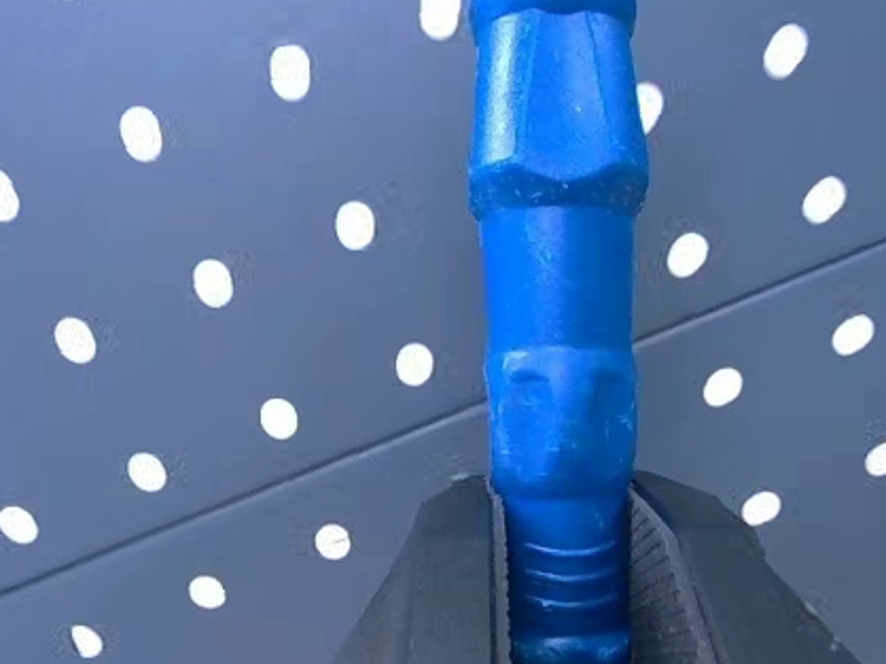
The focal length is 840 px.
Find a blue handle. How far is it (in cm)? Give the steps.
Pixel: (560, 149)
Edge pixels: (488, 310), (630, 310)
Size in pixels = 630 − 488 = 142 px
Real size ≈ 1.5 cm
Distance from the camera = focal length × real size ÷ size in pixels = 840 × 1.5 ÷ 142 = 8.9 cm
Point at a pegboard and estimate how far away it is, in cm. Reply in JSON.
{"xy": [149, 298], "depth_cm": 13.4}
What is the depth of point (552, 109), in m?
0.084
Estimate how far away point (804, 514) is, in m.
0.152
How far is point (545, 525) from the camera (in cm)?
8.9
